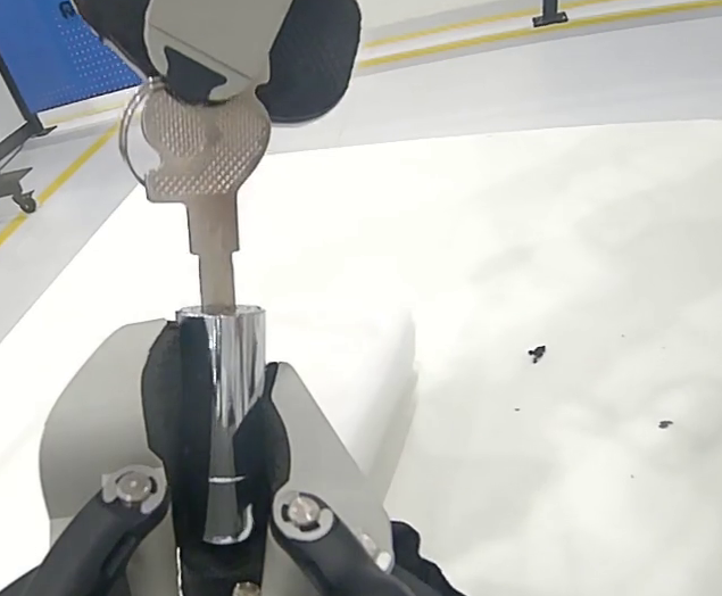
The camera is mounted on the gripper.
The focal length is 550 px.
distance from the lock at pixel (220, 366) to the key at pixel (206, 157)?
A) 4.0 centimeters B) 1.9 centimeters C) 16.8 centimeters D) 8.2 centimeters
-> A
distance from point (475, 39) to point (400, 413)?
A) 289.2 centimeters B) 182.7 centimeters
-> A
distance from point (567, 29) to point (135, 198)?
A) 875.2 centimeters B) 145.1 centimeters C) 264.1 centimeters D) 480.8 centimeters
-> C
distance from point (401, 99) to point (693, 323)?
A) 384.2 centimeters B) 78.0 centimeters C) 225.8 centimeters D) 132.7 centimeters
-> C
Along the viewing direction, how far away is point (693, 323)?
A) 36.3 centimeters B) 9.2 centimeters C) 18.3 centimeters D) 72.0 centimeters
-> A
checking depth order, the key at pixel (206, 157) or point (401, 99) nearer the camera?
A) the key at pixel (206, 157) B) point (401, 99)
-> A
